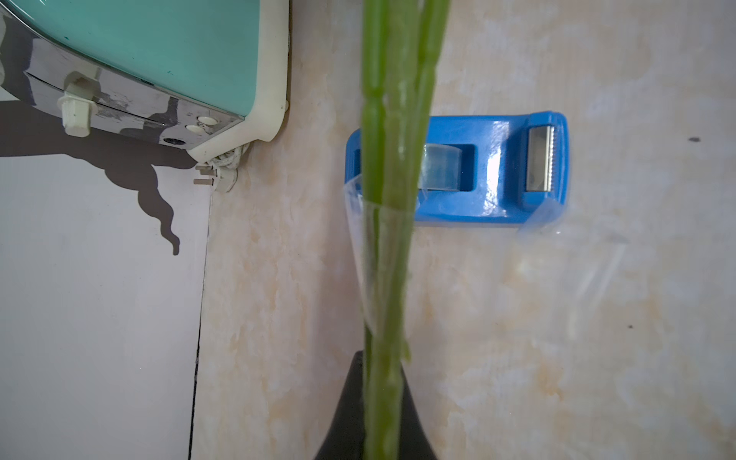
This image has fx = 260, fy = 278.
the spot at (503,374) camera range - 15.1 cm
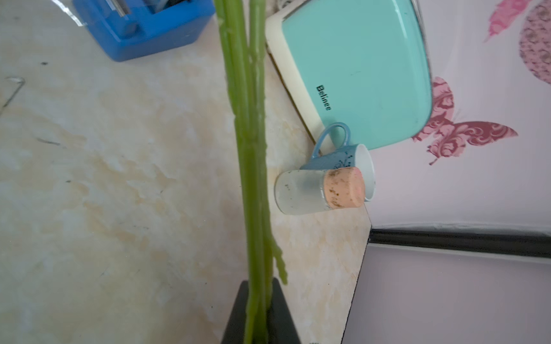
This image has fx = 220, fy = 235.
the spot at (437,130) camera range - 50.6 cm
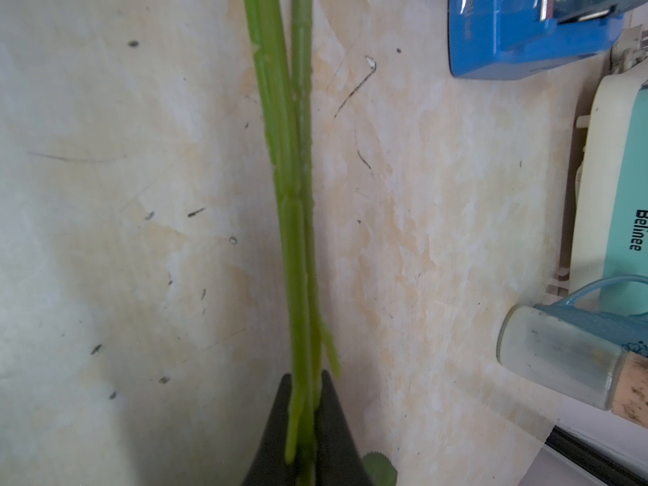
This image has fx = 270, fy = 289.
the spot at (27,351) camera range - 7.6 cm
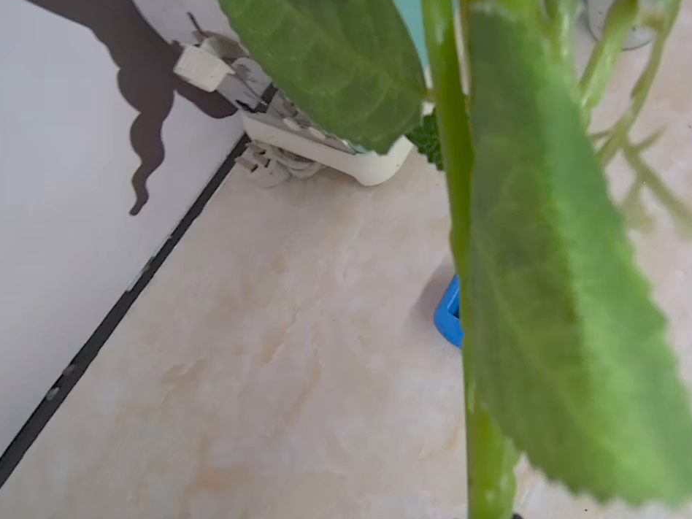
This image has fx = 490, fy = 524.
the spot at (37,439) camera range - 55.5 cm
